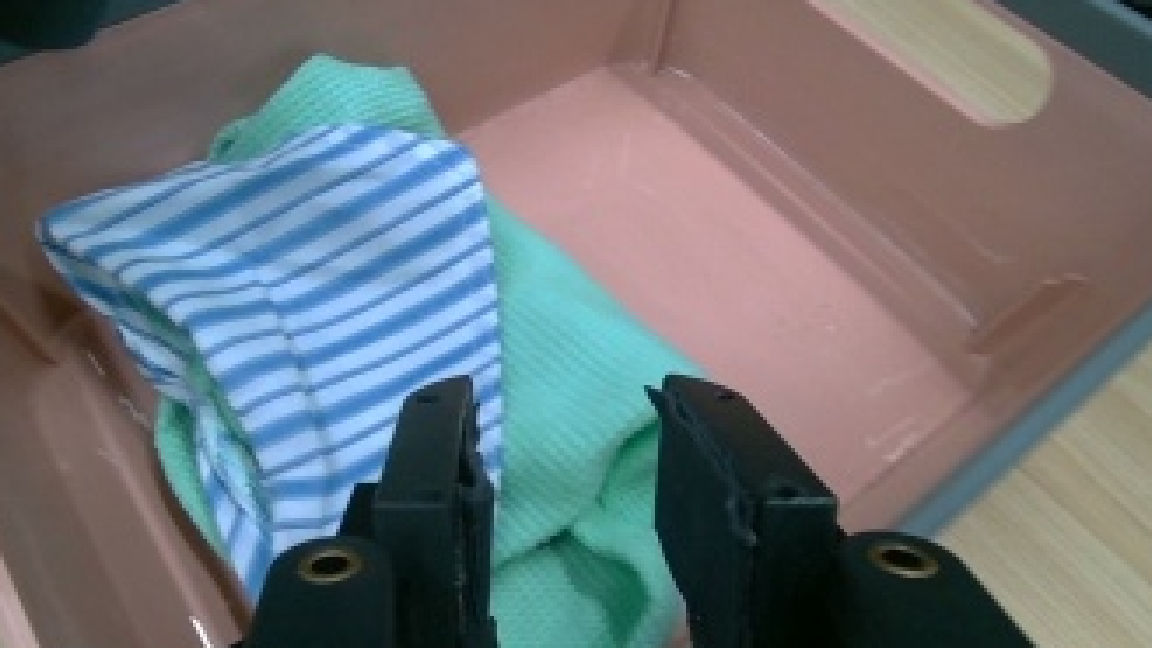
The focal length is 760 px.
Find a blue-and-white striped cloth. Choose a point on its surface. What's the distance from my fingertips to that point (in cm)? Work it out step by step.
Where the fingertips would meet: pixel (563, 429), depth ~ 11.2 cm
Blue-and-white striped cloth: pixel (285, 271), depth ~ 19.5 cm
Forward = object depth - fingertip depth = 19.5 - 11.2 = 8.3 cm
Right of the fingertips ~ -6.5 cm
Down from the fingertips ~ -3.6 cm
Total distance = sqrt(forward**2 + right**2 + down**2) = sqrt(8.3**2 + (-6.5)**2 + (-3.6)**2) = 11.1 cm
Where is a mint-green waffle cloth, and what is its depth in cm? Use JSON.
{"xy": [583, 586], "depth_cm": 18.4}
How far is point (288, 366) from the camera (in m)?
0.178
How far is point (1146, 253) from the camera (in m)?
0.176
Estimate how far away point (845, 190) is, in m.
0.250
